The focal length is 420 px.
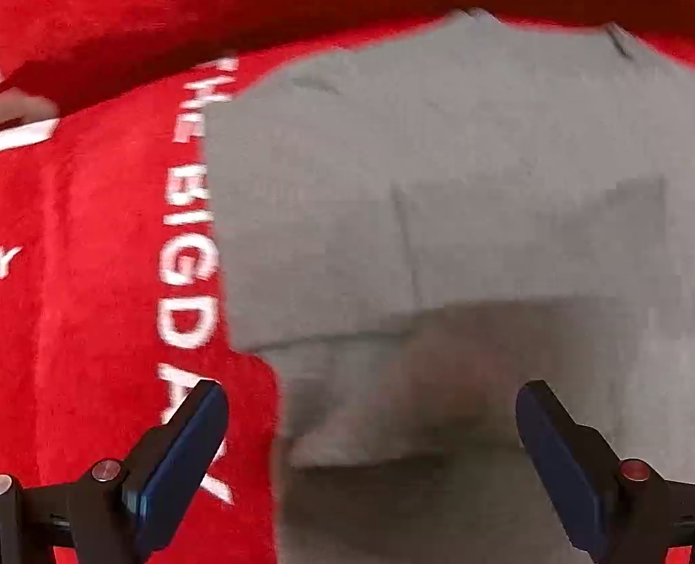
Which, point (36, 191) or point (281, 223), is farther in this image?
point (36, 191)

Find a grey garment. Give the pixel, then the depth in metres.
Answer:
(504,217), 0.207 metres

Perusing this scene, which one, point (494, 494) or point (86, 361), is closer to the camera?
point (494, 494)

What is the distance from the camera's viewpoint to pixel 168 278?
0.229m

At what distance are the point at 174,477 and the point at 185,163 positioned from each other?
22.2 centimetres

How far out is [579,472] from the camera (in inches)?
2.88

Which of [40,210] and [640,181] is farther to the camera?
[40,210]

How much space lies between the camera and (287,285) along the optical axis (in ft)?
0.655

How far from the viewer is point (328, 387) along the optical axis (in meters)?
0.192

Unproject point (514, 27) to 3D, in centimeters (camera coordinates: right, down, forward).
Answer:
(12.6, -19.6, 25.9)

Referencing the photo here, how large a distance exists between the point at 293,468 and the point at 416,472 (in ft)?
0.193

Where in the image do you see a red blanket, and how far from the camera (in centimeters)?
[52, 338], 24.6 centimeters

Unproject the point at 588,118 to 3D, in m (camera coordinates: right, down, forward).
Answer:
(0.160, -0.109, 0.229)

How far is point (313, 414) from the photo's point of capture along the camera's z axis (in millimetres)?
191

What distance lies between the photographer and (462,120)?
23.2cm

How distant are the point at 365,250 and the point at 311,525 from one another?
0.140m

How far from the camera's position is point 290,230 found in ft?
0.688

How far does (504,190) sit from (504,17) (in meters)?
0.167

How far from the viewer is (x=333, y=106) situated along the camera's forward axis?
0.237 meters
